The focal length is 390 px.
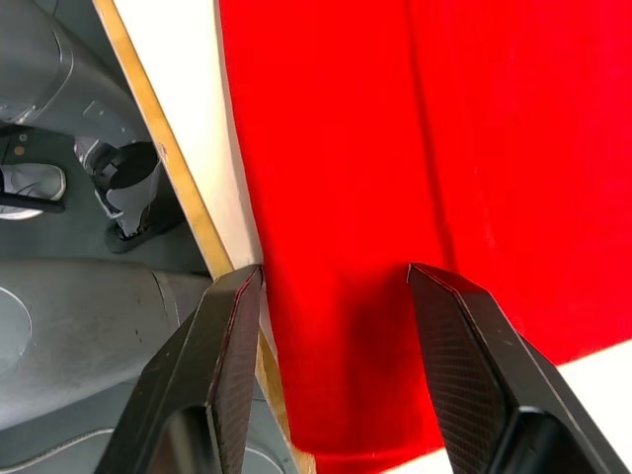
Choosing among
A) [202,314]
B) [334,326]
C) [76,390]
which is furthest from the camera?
[76,390]

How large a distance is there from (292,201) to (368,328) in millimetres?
38

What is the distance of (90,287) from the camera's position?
238 mm

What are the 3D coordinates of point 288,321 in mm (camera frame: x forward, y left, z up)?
(97, 7, -21)

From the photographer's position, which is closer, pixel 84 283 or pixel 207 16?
pixel 207 16

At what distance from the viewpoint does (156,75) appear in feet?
0.36

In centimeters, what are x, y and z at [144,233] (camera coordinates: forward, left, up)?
(77.0, 34.2, 0.4)

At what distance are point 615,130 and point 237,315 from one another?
0.12 m

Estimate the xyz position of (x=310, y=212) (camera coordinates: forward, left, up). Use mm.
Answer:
(100, 1, 6)

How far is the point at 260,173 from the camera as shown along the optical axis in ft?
0.33

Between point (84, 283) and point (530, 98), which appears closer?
point (530, 98)

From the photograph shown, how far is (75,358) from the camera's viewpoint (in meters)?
0.22

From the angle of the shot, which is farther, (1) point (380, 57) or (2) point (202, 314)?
(1) point (380, 57)

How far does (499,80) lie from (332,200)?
0.195 feet

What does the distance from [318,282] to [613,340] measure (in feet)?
0.27

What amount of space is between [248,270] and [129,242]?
75.8 cm

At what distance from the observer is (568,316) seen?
0.334 feet

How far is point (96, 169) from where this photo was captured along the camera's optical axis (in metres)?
0.49

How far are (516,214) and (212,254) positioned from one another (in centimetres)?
8.4

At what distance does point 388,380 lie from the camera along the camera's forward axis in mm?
98

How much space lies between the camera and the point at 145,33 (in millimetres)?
110

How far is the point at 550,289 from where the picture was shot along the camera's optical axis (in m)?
0.10

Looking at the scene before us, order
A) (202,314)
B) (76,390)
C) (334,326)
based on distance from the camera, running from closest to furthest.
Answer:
1. (202,314)
2. (334,326)
3. (76,390)
